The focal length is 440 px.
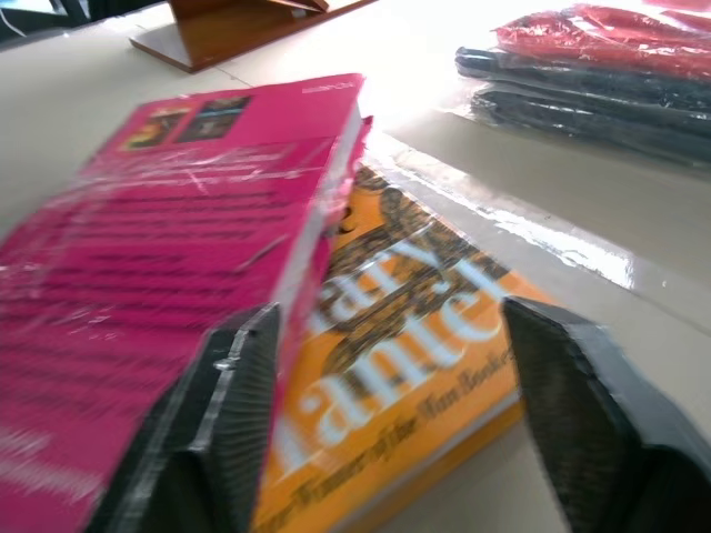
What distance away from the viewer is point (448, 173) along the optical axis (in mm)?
257

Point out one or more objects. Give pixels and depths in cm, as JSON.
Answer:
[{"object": "yellow book", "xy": [411, 322], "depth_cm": 16.1}]

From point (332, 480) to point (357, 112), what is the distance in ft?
0.565

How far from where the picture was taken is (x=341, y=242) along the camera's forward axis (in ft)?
0.661

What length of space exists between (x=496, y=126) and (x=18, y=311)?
27.6cm

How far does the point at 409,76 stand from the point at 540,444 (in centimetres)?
32.7

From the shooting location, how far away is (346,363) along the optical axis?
0.153 meters

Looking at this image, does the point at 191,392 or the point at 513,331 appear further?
the point at 513,331

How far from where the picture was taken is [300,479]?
0.409 feet

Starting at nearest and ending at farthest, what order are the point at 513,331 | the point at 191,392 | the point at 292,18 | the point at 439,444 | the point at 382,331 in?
the point at 191,392, the point at 513,331, the point at 439,444, the point at 382,331, the point at 292,18

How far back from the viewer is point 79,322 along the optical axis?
0.156 meters

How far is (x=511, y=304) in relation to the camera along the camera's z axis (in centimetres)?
10.2

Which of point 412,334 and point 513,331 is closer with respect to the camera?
point 513,331

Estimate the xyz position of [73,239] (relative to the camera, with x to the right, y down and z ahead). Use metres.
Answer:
(-0.124, -0.013, 0.194)

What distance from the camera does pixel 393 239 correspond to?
0.197 meters

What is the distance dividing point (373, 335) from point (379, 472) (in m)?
0.048

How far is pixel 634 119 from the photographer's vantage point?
236mm

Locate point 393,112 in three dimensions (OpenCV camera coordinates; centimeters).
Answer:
(3.1, -11.1, 31.4)
